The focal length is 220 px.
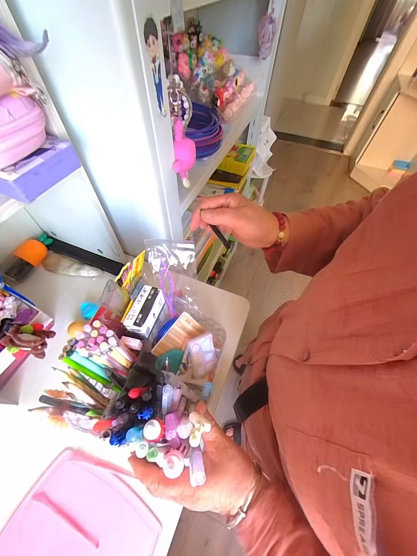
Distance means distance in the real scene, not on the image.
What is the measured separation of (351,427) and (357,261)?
0.462 ft

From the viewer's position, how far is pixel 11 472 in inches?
11.91

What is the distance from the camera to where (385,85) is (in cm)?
186.2

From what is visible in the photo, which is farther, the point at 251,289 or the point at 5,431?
the point at 251,289

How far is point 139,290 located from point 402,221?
0.927 ft

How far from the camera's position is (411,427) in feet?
0.431

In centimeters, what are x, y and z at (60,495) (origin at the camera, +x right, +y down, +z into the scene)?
(-19.5, 28.7, 28.5)

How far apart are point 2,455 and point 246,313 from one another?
0.434 metres

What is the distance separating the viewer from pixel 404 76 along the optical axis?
1.799m

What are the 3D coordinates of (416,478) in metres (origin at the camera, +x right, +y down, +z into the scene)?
(0.111, 0.107, 0.116)

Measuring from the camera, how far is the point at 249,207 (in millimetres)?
271

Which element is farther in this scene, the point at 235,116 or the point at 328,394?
the point at 235,116

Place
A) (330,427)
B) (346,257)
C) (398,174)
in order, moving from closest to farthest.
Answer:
1. (330,427)
2. (346,257)
3. (398,174)

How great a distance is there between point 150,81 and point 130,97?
0.029 meters

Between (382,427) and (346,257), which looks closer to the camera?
(382,427)

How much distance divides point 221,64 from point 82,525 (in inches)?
44.06

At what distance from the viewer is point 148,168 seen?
0.322m

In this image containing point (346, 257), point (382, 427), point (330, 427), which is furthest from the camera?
point (346, 257)

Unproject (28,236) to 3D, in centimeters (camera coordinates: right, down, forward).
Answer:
(-40.4, -9.4, 48.6)

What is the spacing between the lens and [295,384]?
0.225 metres

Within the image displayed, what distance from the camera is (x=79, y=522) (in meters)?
0.273

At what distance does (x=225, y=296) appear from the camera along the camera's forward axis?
459mm

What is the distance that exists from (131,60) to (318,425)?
0.384 m
